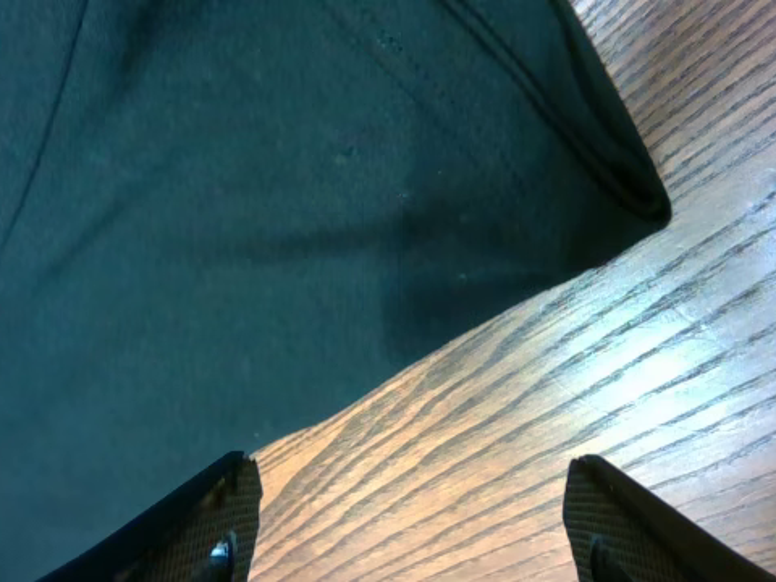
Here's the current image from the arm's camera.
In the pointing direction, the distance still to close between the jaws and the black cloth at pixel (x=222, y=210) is 7.1 centimetres.
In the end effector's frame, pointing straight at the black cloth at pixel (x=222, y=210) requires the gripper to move up.
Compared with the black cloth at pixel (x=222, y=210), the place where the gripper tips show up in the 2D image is lower.
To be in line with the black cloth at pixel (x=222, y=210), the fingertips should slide 5.3 centimetres to the left.
